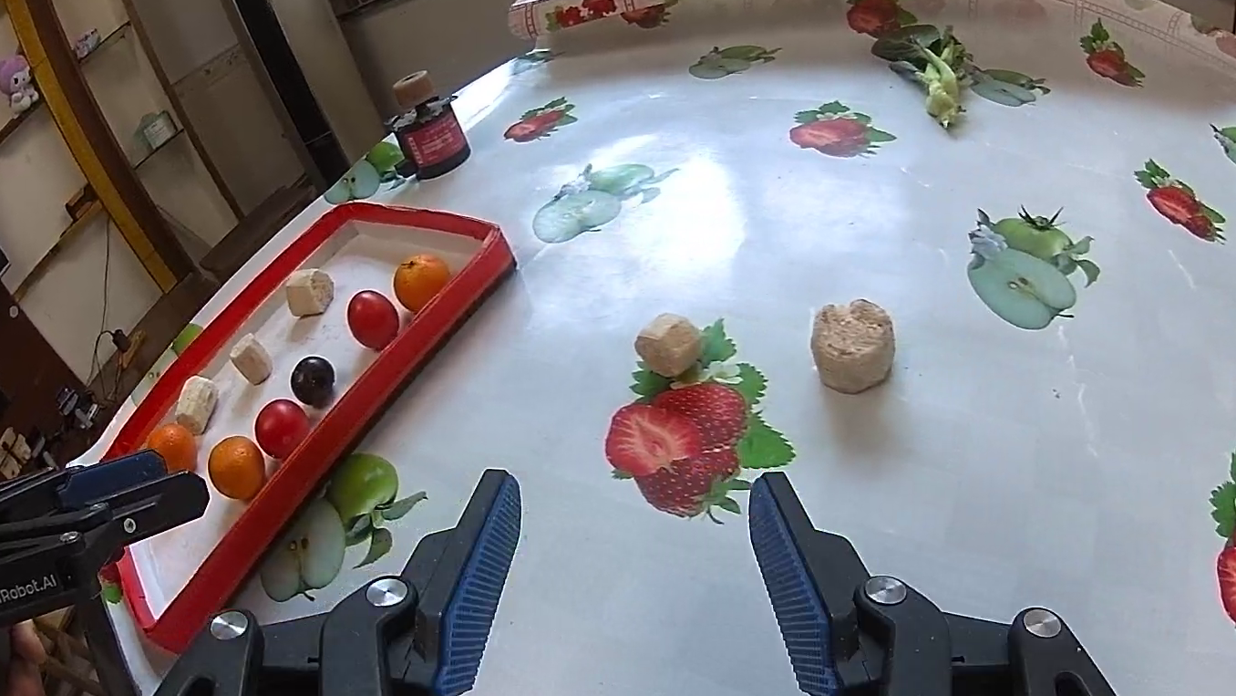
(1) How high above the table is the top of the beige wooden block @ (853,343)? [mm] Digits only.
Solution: 27
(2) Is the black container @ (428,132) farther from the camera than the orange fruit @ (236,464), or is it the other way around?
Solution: black container
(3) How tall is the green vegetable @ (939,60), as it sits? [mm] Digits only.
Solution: 32
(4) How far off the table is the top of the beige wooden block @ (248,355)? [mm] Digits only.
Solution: 29
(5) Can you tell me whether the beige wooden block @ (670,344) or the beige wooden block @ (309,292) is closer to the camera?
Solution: beige wooden block @ (670,344)
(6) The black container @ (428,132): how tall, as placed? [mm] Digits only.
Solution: 83
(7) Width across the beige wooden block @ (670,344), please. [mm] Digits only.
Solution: 26
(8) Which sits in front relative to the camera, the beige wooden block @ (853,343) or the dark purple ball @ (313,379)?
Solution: beige wooden block
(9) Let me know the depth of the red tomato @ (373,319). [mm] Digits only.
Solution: 287
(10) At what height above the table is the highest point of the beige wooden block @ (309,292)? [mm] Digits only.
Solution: 29
